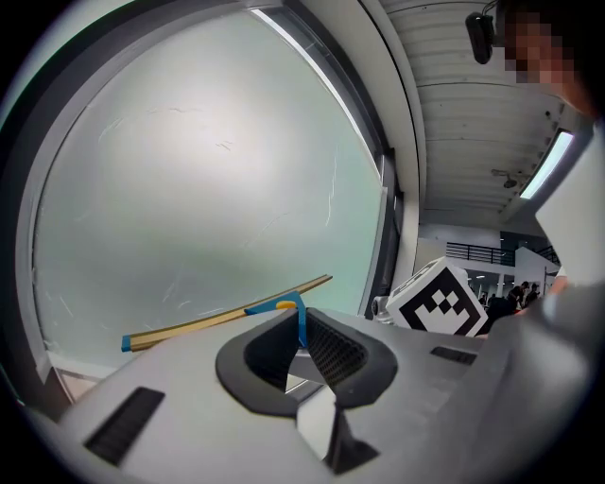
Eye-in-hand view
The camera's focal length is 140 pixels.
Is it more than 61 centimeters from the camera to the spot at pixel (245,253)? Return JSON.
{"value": false}
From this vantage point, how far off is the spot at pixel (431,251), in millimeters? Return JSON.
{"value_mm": 1532}
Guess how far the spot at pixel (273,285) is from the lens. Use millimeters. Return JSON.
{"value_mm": 415}
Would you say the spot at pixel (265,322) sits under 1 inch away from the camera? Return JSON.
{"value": false}
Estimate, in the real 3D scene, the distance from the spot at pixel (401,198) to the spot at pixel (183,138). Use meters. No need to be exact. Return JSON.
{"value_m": 2.58}
